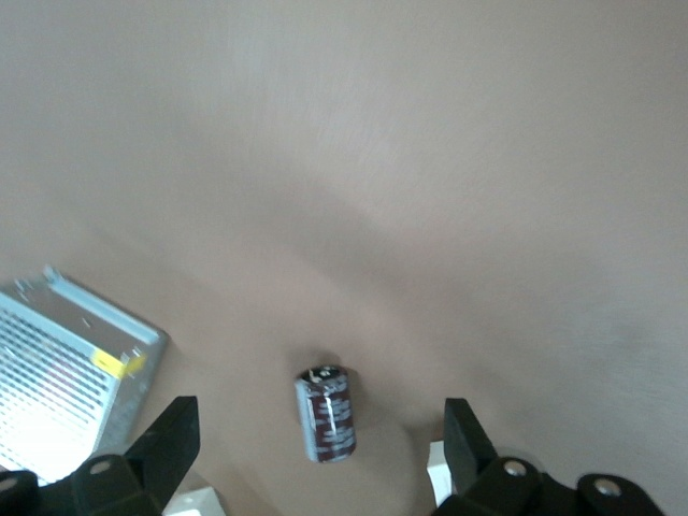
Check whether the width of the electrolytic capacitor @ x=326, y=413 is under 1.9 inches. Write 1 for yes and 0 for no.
1
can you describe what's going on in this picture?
a small dark cylinder with light printing on it, which looks like a capacitor, sits on a plain beige surface near two black gripper fingers. on the left there's a silvery metal box with a slotted face and a bit of yellow on it, partly cut off by the edge of the photo.
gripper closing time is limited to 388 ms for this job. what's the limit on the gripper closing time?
it's limited to 388 ms.
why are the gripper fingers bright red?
they aren't red, the gripper fingers are black.
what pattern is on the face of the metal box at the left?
rows of small slots or holes
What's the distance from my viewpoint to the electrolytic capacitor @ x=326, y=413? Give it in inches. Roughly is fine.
Roughly 9 inches
